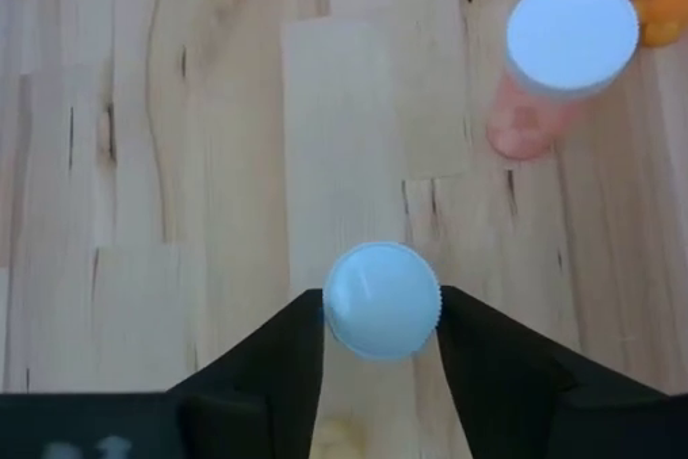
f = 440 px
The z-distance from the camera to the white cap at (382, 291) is 9.1 cm.
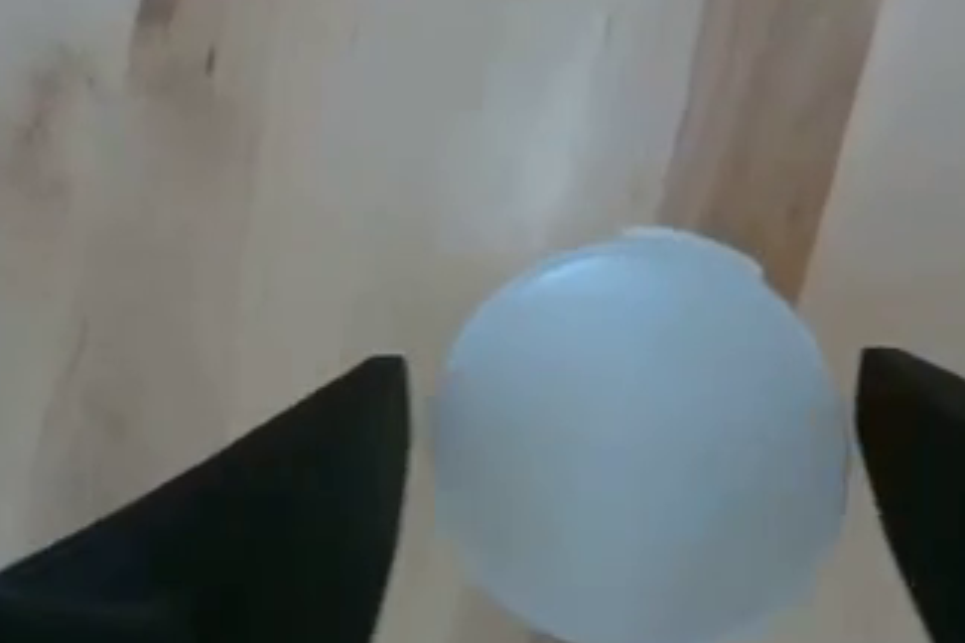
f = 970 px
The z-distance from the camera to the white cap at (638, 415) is 10.1 cm.
